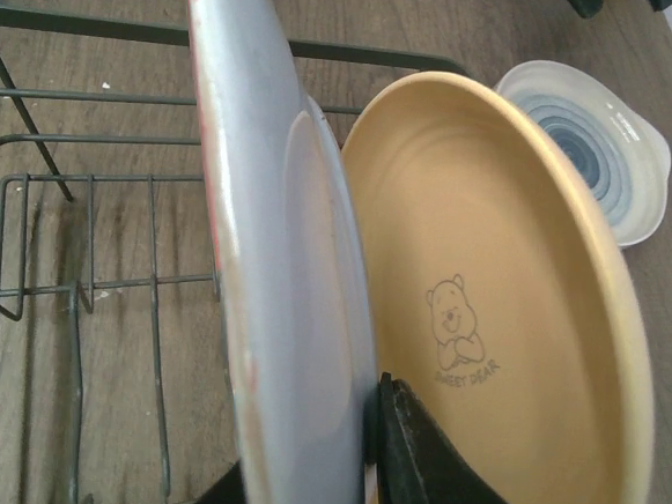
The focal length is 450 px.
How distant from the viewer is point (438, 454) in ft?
0.203

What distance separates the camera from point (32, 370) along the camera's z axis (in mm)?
226

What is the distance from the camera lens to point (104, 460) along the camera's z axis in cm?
22.3

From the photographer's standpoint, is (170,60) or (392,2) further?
(392,2)

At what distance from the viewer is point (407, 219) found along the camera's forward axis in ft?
0.663

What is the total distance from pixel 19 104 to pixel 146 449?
0.575 feet

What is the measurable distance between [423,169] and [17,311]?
0.704 ft

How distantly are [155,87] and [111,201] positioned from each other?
0.090m

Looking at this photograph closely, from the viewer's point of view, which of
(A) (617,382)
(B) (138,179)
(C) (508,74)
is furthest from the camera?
(C) (508,74)

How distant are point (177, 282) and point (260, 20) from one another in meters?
0.216

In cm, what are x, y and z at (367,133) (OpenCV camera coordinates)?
(1.4, -5.3, 20.0)

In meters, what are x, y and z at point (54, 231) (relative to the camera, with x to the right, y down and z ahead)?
(-0.157, -0.011, 0.252)

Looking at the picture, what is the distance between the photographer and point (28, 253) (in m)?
0.244

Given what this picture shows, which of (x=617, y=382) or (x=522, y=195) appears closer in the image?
(x=617, y=382)

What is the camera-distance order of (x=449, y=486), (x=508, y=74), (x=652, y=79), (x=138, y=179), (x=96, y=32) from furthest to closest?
(x=652, y=79) → (x=508, y=74) → (x=138, y=179) → (x=96, y=32) → (x=449, y=486)

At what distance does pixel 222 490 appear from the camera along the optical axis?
5.4 cm

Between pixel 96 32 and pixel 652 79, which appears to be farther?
pixel 652 79

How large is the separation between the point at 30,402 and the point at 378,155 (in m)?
0.206

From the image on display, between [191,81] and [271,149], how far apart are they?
0.288 m

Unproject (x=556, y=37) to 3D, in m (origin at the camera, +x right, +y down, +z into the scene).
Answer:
(0.240, -0.233, 0.479)

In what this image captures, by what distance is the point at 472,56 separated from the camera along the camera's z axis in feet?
1.382

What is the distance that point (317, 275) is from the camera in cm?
7.2

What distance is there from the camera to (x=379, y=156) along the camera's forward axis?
20.5cm
